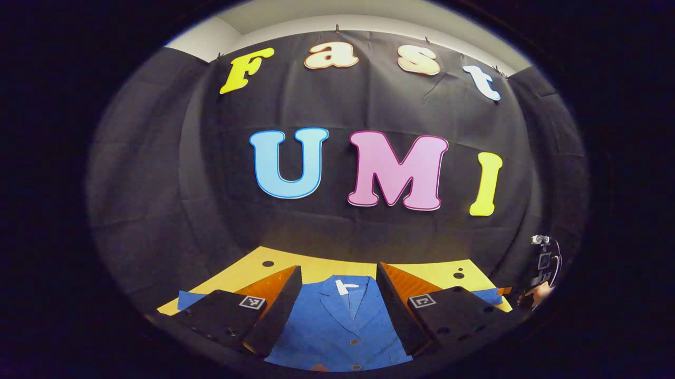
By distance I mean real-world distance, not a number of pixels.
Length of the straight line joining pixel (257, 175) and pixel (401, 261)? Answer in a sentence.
distance from pixel (257, 175) to pixel (401, 261) is roughly 0.760m
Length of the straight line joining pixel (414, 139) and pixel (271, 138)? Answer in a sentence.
distance from pixel (414, 139) to pixel (271, 138) is roughly 0.546m
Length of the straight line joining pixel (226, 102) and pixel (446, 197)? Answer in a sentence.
distance from pixel (226, 102) to pixel (446, 197) is roughly 1.112m
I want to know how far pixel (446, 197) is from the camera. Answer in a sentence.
The z-distance from the camera to pixel (446, 197) is 0.535m.
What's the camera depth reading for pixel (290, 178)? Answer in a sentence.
The camera sees pixel (290, 178) at a depth of 0.639m.
